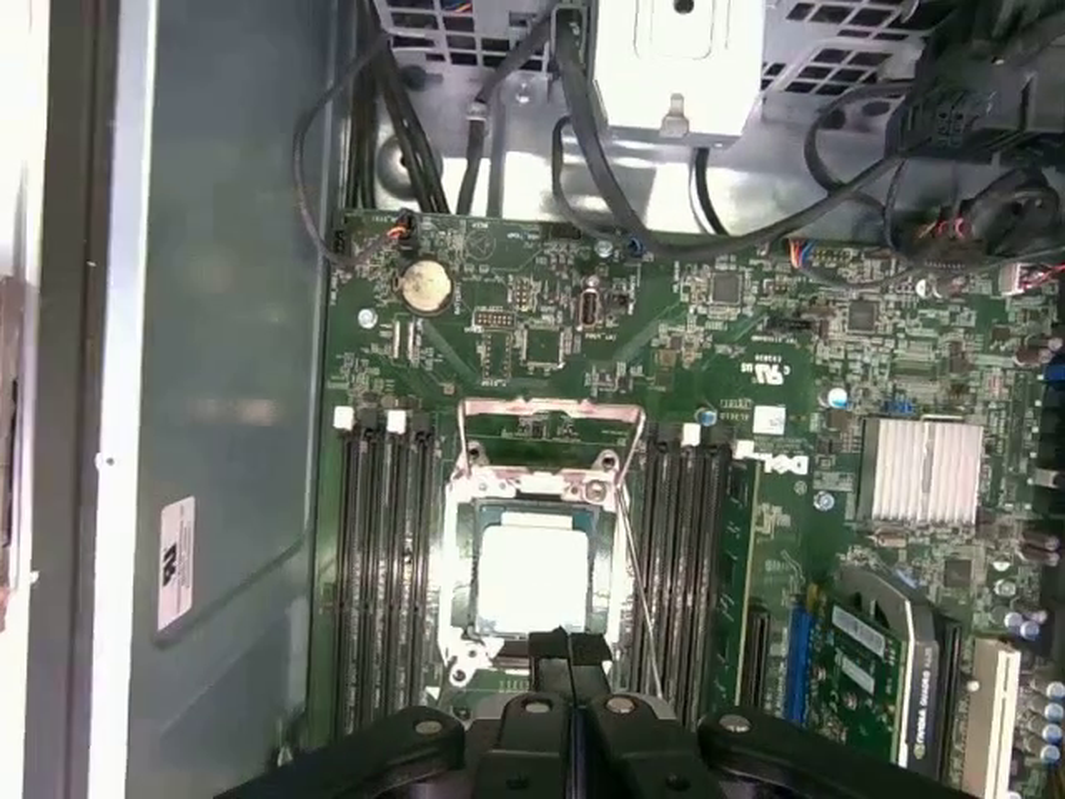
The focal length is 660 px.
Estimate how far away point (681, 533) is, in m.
0.276
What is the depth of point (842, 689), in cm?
24.2
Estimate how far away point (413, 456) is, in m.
0.273
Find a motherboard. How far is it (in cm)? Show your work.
Location: (729, 465)
Opposite edges: (318, 473), (1052, 534)
Size in pixels = √((1052 − 318)² + (534 − 473)²) = 737 px
True size ≈ 31.3 cm
Depth = focal length × true size ÷ size in pixels = 660 × 31.3 ÷ 737 = 28.0 cm
